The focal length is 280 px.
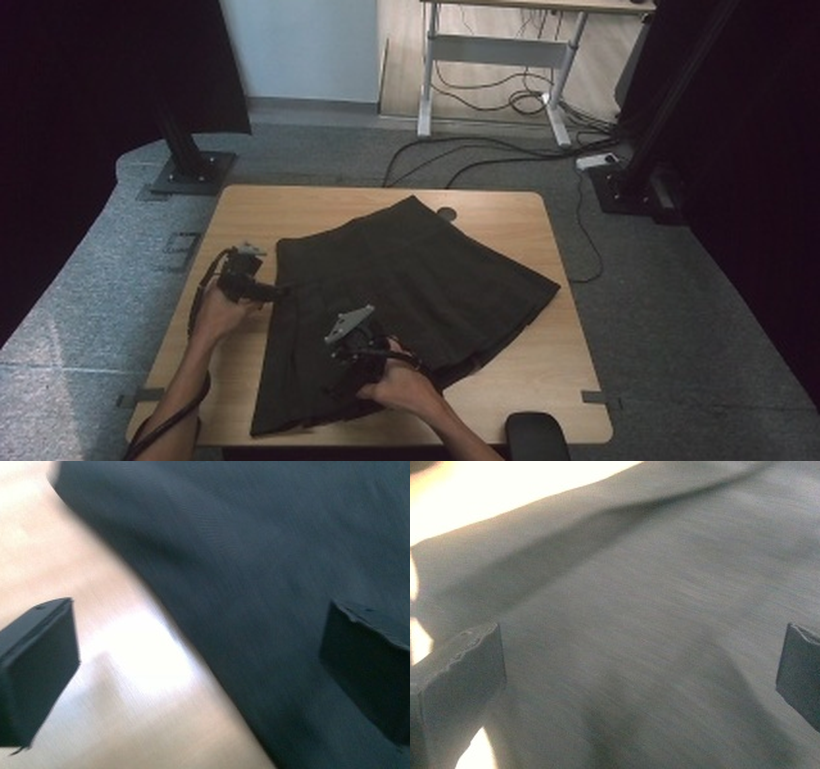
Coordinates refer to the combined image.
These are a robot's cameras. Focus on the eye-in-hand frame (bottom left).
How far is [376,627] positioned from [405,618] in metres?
0.084

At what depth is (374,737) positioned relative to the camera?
0.354ft

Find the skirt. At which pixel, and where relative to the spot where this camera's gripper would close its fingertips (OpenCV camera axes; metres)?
(295, 557), offset (0.052, -0.026, 0.043)

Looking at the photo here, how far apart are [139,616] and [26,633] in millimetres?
65

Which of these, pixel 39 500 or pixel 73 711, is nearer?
pixel 73 711

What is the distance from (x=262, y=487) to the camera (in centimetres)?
16.5

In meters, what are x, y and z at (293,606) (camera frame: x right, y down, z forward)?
(0.042, -0.004, 0.136)

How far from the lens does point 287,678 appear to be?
11.2cm

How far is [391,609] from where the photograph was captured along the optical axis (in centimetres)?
14.7

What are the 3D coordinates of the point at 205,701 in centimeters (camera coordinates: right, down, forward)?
(0.0, 3.8, 12.1)

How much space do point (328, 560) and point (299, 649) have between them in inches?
2.39

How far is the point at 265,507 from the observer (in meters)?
0.162

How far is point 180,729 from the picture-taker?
0.381 feet

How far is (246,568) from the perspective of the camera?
0.139m

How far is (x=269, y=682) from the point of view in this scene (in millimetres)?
111

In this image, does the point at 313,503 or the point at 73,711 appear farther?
the point at 313,503

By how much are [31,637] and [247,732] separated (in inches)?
3.58

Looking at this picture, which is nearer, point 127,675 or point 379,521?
point 127,675
